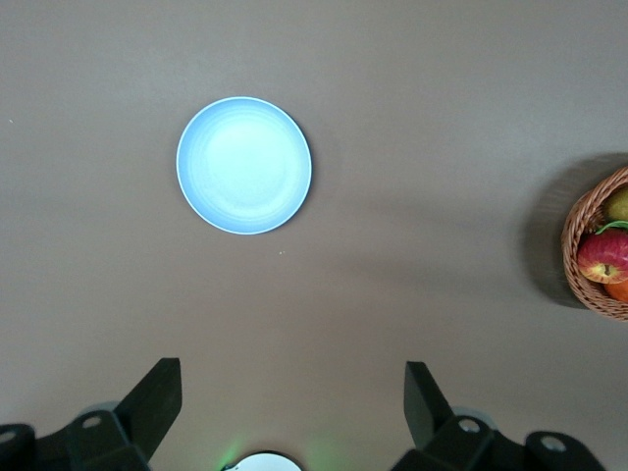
(1) Which horizontal direction does the apple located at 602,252 take toward the blue plate located at 242,154 in this image, right or left?
a) left
b) right
Solution: a
(2) In this gripper camera view, is the blue plate located at 242,154 too wide to fit between fingers that open to 17 inches?
a) Yes
b) No
Solution: b
(3) To land on the blue plate located at 242,154, should the apple move up or down on screen?
a) down
b) up
Solution: b
